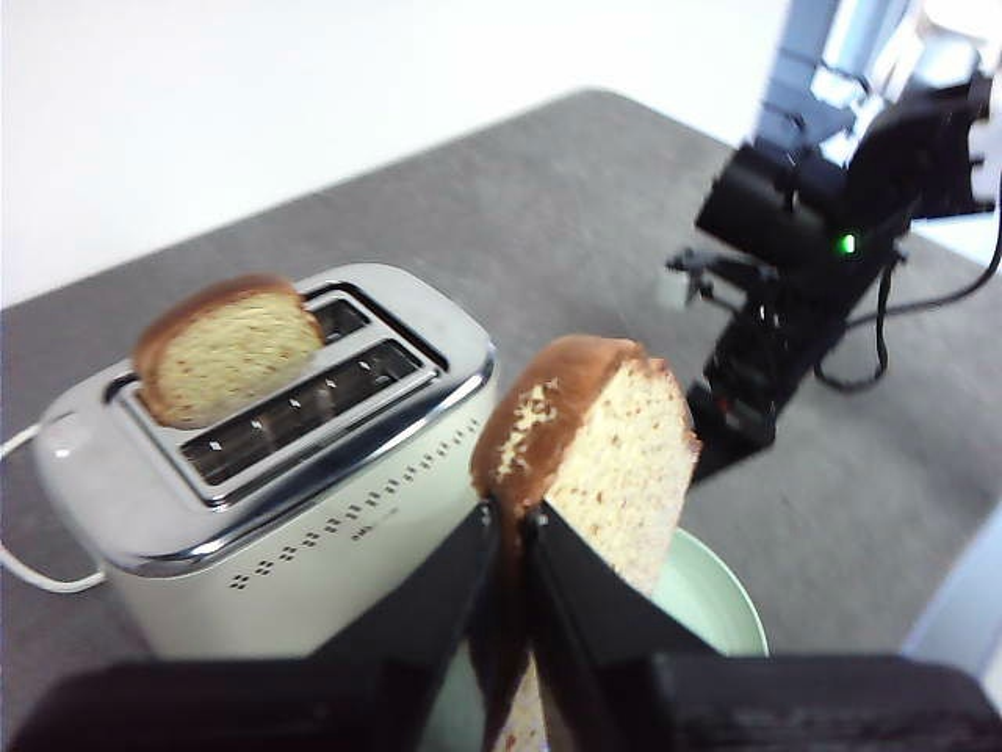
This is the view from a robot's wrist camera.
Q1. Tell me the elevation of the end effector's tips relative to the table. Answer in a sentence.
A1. I'd estimate 0.376 m.

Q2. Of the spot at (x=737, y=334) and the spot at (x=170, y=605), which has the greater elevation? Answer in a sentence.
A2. The spot at (x=737, y=334) is higher.

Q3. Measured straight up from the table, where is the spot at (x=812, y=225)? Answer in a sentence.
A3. It's 0.262 m up.

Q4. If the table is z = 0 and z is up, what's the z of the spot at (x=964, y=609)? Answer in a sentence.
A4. Its height is 0.000 m.

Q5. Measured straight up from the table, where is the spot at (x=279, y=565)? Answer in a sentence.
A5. Its height is 0.139 m.

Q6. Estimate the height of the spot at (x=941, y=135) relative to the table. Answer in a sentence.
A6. It's 0.328 m up.

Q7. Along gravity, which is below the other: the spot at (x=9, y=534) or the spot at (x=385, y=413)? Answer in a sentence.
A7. The spot at (x=9, y=534) is lower.

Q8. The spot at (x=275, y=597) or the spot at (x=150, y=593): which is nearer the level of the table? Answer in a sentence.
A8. The spot at (x=275, y=597) is lower.

